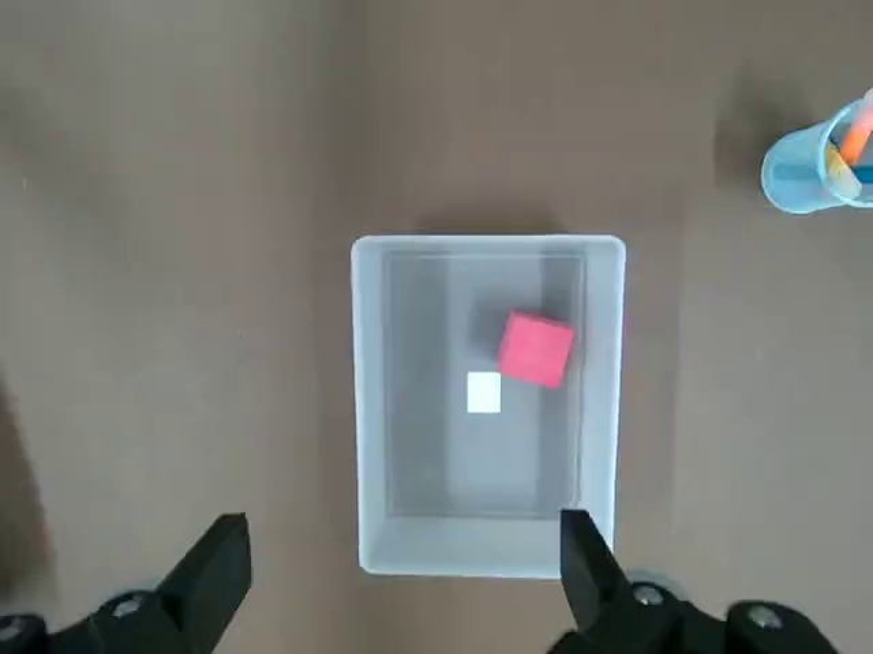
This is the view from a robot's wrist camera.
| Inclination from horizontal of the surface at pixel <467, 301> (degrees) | 0 |
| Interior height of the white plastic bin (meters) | 0.088 |
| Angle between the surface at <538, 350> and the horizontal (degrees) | 2 |
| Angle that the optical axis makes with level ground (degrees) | 82 |
